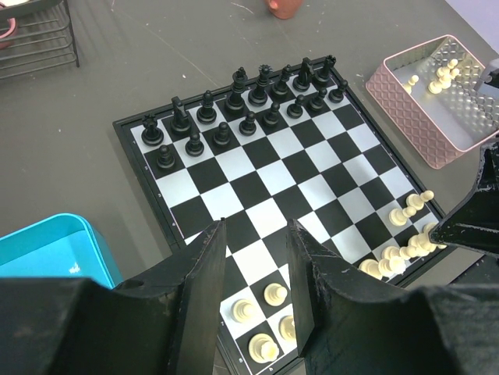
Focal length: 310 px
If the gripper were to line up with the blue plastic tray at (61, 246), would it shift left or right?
left

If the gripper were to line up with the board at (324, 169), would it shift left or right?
right

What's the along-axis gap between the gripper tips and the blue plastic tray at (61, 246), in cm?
7

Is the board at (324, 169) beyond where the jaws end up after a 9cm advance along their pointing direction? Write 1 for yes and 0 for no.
1

